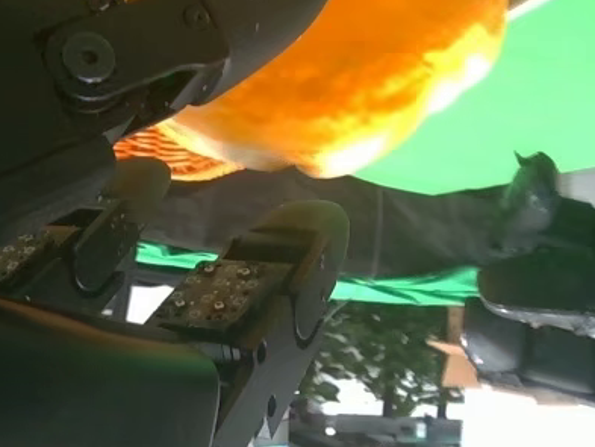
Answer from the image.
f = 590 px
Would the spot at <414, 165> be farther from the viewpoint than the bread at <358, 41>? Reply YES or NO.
YES

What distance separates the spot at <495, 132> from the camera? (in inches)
Roughly 22.1 inches.

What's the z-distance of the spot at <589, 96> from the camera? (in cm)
Looks like 47.5 centimetres.

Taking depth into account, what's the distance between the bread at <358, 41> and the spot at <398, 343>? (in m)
I get 4.151 metres.

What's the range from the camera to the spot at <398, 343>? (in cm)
It's roughly 414.4 centimetres from the lens.

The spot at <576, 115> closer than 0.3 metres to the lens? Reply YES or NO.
NO

